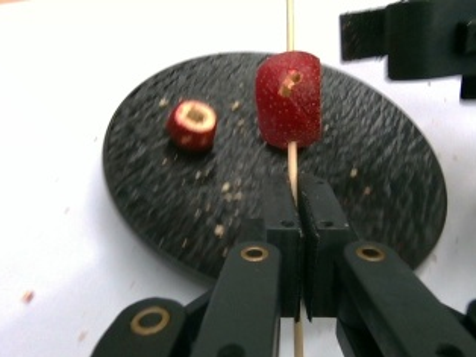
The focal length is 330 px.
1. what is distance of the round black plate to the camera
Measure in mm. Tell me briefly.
180 millimetres, roughly.
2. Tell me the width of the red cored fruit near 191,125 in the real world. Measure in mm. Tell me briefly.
Around 29 millimetres across.
